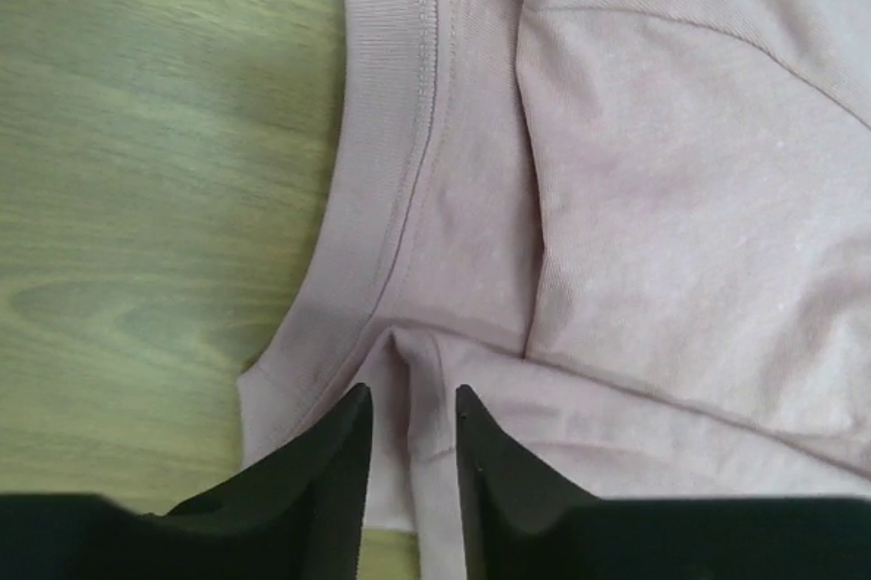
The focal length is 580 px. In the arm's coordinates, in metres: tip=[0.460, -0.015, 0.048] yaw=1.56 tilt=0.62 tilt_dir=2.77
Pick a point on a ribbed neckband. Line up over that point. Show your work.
Ribbed neckband: pixel (387, 127)
Where the gripper would land: (391, 359)
Offset right in the image ≈ 0.001 m
Offset up in the image ≈ 0.067 m
Image right, in the arm's axes = (cos(yaw), sin(yaw)) = (cos(1.56), sin(1.56)) = (0.011, 1.000)
Image up, in the arm's axes = (-sin(yaw), cos(yaw)) = (-1.000, 0.011)
Move = offset right * image right + offset up * image up = 0.001 * (0.011, 1.000) + 0.067 * (-1.000, 0.011) = (-0.067, 0.002) m
New position = tip + move = (0.460, -0.015) + (-0.067, 0.002) = (0.393, -0.013) m
Length of the move = sqrt((-0.067)^2 + 0.002^2) = 0.067 m
Lined up before moving (within 0.02 m)? 0.067 >= 0.02, so no
